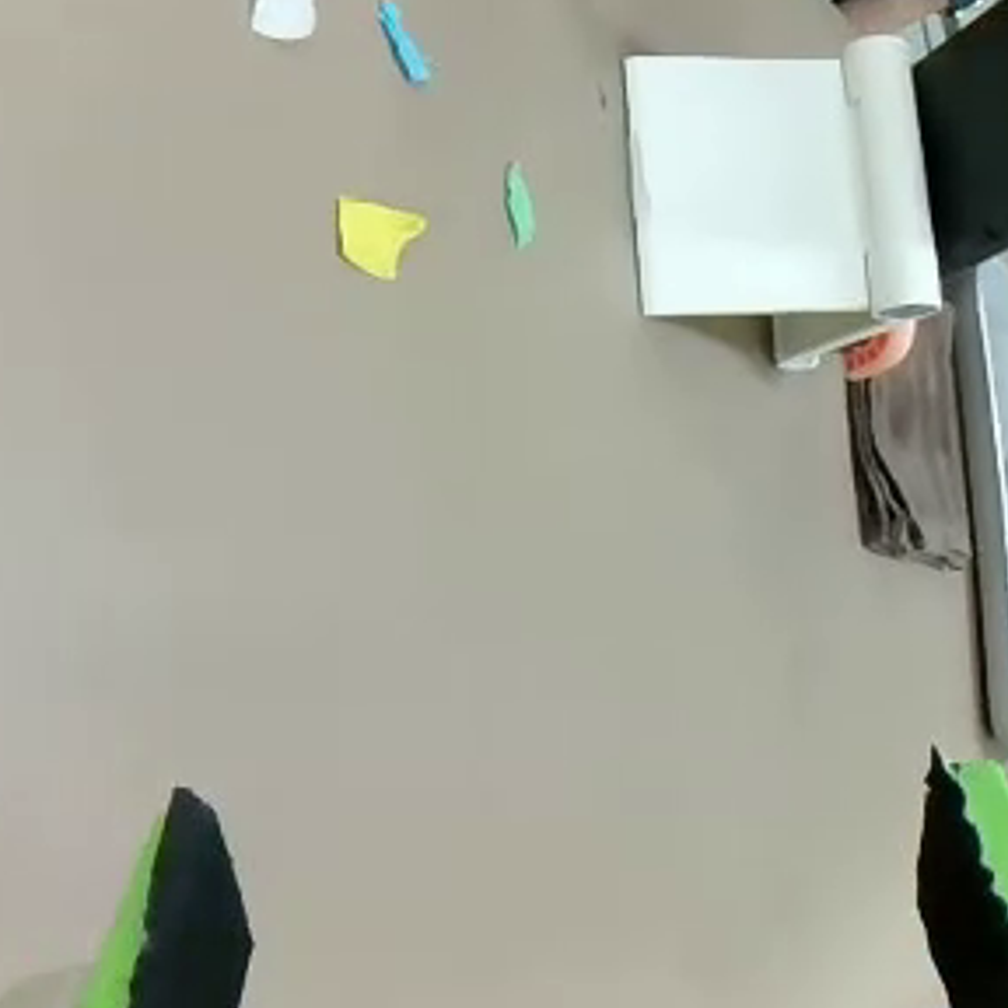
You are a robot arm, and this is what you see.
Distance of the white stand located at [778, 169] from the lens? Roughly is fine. approx. 18 in
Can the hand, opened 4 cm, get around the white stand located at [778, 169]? no
